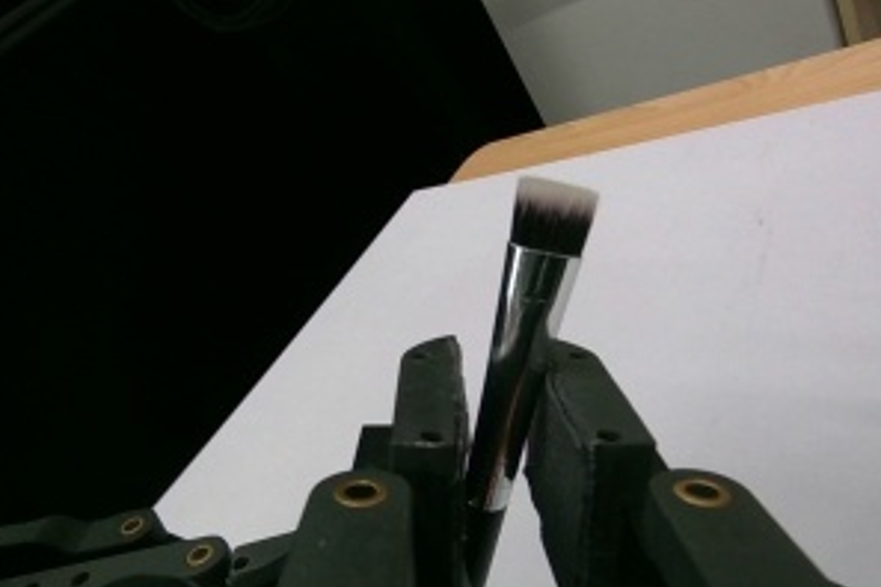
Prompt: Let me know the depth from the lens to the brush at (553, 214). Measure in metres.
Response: It's roughly 0.081 m from the lens.

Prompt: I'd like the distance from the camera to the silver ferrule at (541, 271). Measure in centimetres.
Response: It's roughly 8.5 cm from the lens.

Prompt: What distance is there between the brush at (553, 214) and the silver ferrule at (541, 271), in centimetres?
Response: The distance is about 0.8 cm.

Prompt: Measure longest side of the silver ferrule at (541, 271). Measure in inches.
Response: It comes to about 1.5 in.

